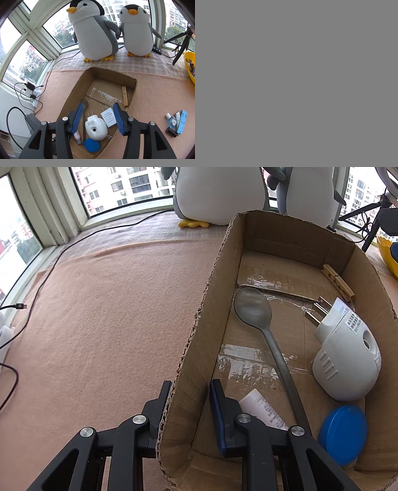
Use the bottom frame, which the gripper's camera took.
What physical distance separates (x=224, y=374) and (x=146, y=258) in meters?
0.196

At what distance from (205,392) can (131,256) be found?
23.0 cm

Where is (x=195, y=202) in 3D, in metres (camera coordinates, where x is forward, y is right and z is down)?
(0.247, -0.004, -0.217)

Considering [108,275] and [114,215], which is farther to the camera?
[114,215]

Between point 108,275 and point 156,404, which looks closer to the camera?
point 156,404

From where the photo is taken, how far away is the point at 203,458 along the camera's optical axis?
3.82 inches

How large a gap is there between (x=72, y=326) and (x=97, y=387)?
9.7cm

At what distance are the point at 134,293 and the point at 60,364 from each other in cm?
12.3

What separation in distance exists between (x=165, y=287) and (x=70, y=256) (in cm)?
28.9

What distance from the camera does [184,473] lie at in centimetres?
6.7

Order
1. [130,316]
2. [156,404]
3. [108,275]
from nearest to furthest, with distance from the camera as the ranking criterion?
1. [156,404]
2. [130,316]
3. [108,275]

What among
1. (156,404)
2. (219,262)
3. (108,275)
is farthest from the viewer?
(108,275)

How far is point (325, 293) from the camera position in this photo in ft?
0.562

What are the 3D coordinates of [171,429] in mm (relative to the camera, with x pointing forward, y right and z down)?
(68, -12, 44)

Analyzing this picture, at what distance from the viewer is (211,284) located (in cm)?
10.7

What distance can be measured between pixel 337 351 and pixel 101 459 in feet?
0.495

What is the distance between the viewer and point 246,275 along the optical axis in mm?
189

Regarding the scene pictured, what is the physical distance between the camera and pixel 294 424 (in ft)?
0.339

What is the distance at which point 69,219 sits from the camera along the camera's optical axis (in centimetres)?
31.8

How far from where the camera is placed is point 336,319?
0.330ft

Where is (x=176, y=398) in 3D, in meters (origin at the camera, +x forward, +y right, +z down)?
(0.072, -0.010, 0.030)

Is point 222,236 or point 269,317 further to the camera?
point 222,236

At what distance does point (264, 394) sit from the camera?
120 millimetres
